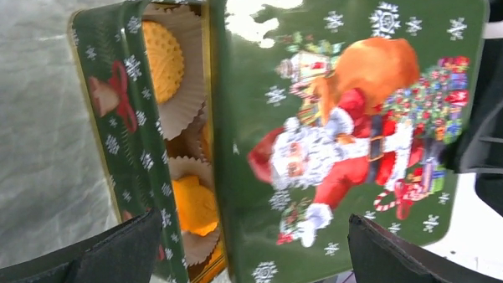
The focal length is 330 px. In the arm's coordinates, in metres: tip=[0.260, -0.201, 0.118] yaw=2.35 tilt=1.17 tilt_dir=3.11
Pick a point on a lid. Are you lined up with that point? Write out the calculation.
Lid: at (343, 78)
Spot straight below the gripper: (108, 190)
Error right in the picture ≈ 0.050 m
Error up in the picture ≈ 0.066 m
Picture right, in the arm's axes = (cos(yaw), sin(yaw)) = (cos(2.35), sin(2.35)) = (-0.703, 0.711)
Picture up, in the arm's axes = (-sin(yaw), cos(yaw)) = (-0.711, -0.703)
Move = error right · picture right + error up · picture up = 0.050 · (-0.703, 0.711) + 0.066 · (-0.711, -0.703) = (-0.082, -0.011) m
Target = tip + move = (0.260, -0.201) + (-0.082, -0.011) = (0.178, -0.212) m
Length of the move = √((-0.082)² + (-0.011)²) = 0.083 m
Lined up (within 0.02 m)? 0.083 ≥ 0.02, so no
